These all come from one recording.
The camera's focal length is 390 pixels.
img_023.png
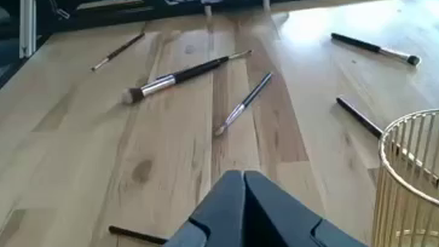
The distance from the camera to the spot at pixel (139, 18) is 745 mm.
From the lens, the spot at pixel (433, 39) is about 518 mm away.
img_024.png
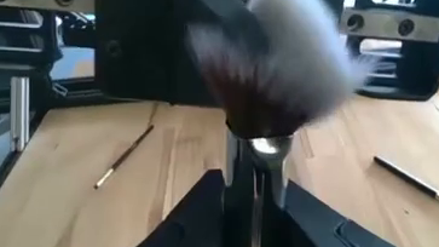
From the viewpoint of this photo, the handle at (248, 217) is 85 mm away.
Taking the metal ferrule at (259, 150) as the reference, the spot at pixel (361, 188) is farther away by 374 mm.
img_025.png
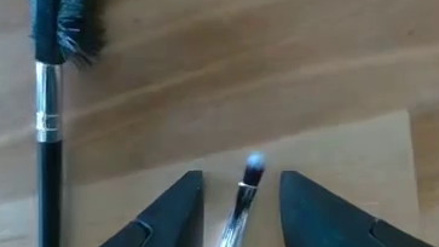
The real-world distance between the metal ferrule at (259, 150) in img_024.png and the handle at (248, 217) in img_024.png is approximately 15 mm.
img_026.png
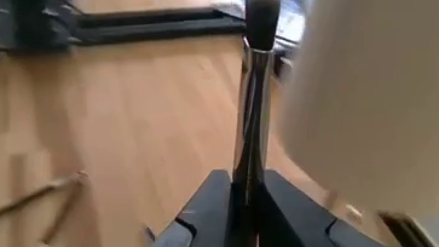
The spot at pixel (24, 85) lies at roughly 557 mm from the camera.
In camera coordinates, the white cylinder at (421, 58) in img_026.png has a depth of 199 mm.
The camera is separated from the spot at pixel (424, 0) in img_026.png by 185 mm.
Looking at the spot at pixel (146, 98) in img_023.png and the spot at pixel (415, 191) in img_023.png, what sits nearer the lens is the spot at pixel (415, 191) in img_023.png.
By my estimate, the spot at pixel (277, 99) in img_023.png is 440 mm from the camera.
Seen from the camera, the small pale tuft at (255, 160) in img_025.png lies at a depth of 106 mm.
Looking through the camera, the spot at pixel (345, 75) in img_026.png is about 223 mm away.
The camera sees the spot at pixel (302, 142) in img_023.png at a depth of 370 mm.
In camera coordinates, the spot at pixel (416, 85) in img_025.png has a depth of 100 mm.
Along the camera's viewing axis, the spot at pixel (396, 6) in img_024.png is 147 mm out.
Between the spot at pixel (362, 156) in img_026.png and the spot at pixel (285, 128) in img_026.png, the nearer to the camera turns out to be the spot at pixel (362, 156) in img_026.png.
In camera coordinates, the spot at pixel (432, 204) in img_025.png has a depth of 111 mm.
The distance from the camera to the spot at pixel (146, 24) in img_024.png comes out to 118 mm.
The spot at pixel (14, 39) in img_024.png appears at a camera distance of 136 mm.
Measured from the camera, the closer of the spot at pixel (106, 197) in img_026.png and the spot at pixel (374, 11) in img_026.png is the spot at pixel (374, 11) in img_026.png.
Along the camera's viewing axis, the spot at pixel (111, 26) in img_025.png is 95 mm out.
